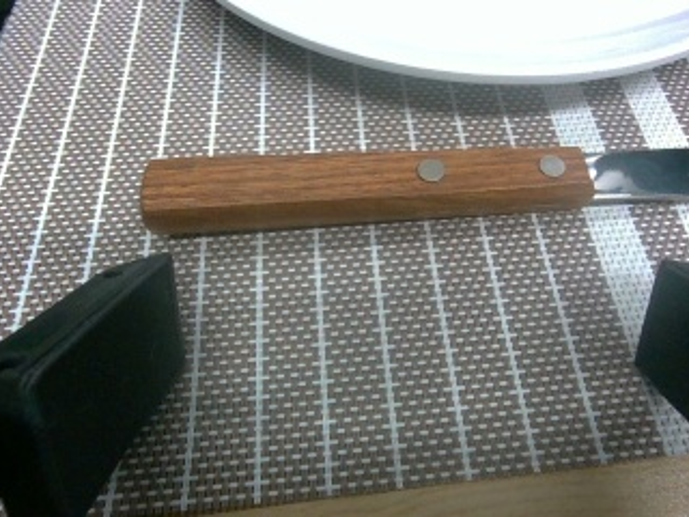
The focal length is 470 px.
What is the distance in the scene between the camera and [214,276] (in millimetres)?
105

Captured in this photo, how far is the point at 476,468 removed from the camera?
3.36 inches

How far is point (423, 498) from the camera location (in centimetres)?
8.3

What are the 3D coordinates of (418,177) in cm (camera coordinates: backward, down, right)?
(-10.0, -1.7, 1.6)

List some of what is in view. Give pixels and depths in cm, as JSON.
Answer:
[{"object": "wooden handle", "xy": [369, 192], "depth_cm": 9.9}]

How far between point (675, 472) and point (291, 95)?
12.1 cm

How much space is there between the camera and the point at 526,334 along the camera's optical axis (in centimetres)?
9.6

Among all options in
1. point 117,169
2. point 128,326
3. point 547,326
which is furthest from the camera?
point 117,169

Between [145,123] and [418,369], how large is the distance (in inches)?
3.71

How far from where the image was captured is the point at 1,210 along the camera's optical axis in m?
0.12

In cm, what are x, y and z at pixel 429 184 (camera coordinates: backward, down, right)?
(-10.0, -1.6, 1.8)

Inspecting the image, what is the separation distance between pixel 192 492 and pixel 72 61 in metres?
0.12

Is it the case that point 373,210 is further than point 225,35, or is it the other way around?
point 225,35

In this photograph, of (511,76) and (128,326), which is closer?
(128,326)

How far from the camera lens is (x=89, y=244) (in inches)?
4.31

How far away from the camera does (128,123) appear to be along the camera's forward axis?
12.6 cm

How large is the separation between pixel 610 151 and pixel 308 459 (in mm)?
102

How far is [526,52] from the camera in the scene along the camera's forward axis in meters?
0.12
